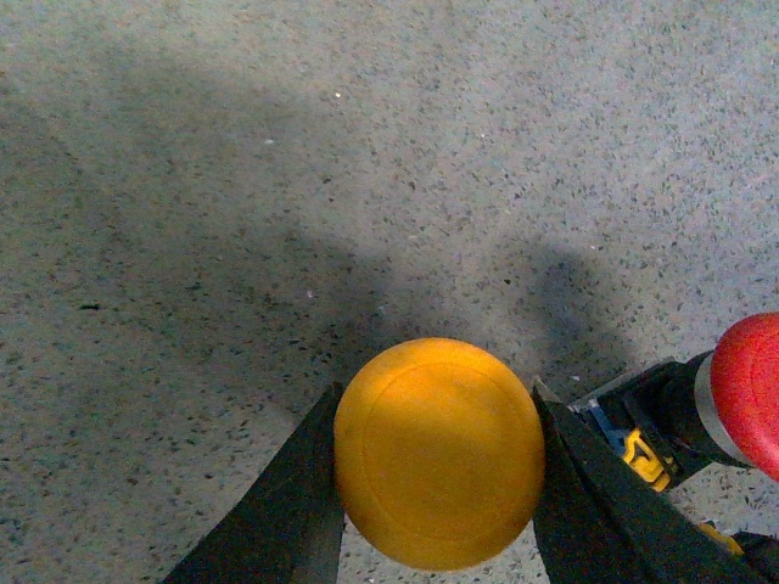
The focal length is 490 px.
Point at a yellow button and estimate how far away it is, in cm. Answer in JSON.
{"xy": [437, 453], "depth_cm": 8.2}
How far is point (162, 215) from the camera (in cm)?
18.7
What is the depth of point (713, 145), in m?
0.22
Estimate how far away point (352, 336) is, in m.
0.17
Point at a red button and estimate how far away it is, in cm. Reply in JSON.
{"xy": [751, 388], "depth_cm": 9.8}
